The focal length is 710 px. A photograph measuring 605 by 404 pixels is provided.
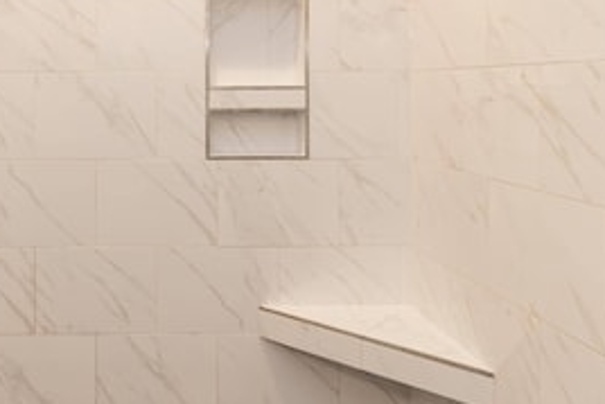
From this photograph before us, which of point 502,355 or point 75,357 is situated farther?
point 75,357

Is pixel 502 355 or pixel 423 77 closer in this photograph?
pixel 502 355

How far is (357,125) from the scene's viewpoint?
220 centimetres

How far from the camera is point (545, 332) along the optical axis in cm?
159

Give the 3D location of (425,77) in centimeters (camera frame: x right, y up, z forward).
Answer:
(34, 36, 212)

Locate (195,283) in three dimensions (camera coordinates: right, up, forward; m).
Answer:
(-0.32, -0.24, 2.14)

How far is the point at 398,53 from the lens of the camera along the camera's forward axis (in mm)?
2200

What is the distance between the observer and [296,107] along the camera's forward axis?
220 cm

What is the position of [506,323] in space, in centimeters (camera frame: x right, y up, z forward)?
(43, -25, 174)

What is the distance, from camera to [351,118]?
219 cm

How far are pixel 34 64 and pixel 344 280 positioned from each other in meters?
1.12

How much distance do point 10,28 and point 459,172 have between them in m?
1.30

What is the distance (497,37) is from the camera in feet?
5.58

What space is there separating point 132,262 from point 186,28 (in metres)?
0.72

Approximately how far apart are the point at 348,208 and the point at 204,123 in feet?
1.65

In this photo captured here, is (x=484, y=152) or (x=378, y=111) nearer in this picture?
(x=484, y=152)

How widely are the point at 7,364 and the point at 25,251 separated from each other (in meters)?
0.34

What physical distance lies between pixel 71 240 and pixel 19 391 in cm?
47

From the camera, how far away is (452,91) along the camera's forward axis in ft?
6.41

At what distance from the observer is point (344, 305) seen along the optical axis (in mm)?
2242

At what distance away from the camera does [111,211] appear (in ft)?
6.73
